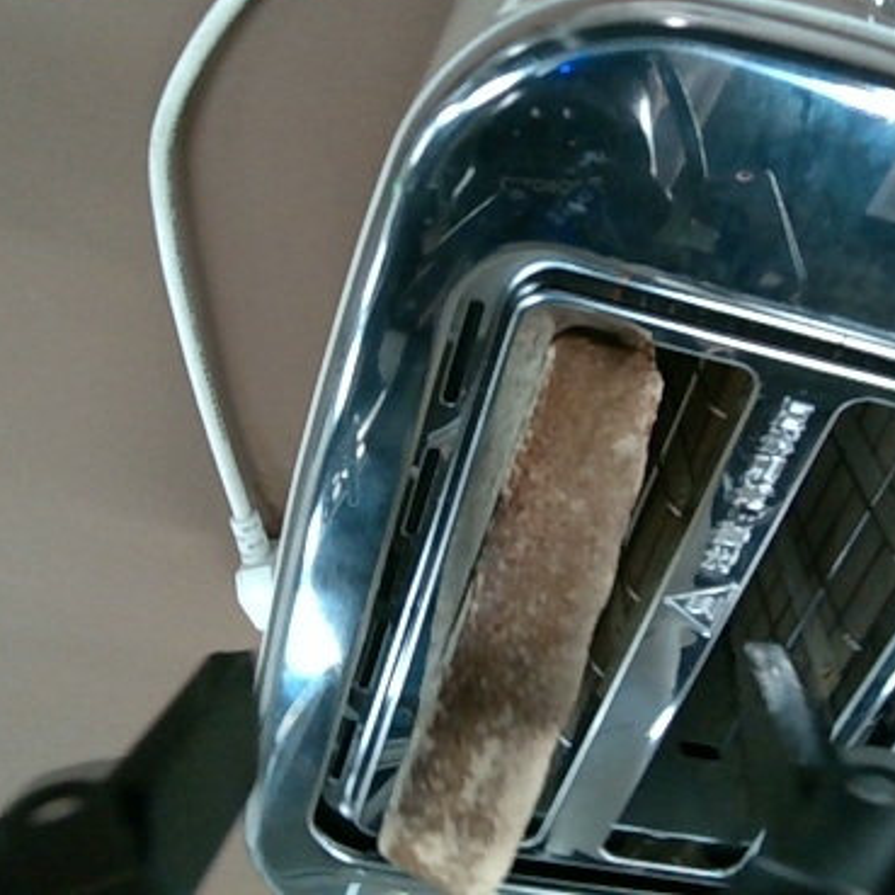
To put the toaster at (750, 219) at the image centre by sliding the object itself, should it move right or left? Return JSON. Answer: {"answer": "left"}
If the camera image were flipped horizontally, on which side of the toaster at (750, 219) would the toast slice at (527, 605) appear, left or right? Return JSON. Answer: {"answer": "right"}
